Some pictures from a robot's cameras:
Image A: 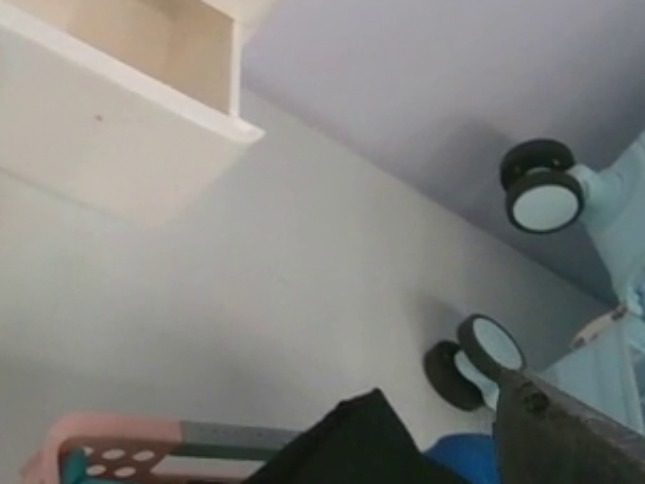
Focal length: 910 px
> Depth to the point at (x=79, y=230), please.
It's roughly 51.8 centimeters from the lens.
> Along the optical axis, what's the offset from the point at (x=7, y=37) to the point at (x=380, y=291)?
Looks like 33.1 centimeters.
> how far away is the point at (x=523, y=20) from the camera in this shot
The depth is 69.8 centimeters.
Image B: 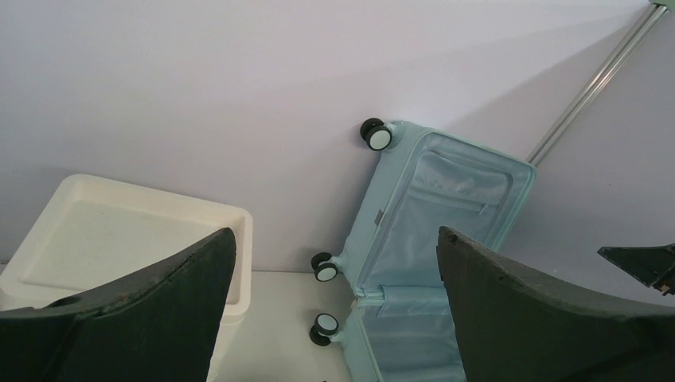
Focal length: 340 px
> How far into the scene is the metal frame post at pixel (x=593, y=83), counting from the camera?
88.4 centimeters from the camera.
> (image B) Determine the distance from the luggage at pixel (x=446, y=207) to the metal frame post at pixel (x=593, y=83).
Straight line: 52.3 centimeters.
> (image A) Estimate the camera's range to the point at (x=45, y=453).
The point at (x=45, y=453) sits about 33.2 centimeters away.
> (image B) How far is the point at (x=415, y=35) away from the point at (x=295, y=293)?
Approximately 64.9 centimeters.
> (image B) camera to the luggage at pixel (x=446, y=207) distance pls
I'd say 81.6 centimeters.
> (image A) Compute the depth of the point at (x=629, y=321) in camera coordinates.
That's 64.1 centimeters.
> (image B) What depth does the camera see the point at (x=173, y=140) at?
Roughly 60.3 centimeters from the viewpoint.
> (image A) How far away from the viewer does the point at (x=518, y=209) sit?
Roughly 68.5 centimeters from the viewpoint.
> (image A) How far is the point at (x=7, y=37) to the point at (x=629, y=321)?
Around 46.0 centimeters.
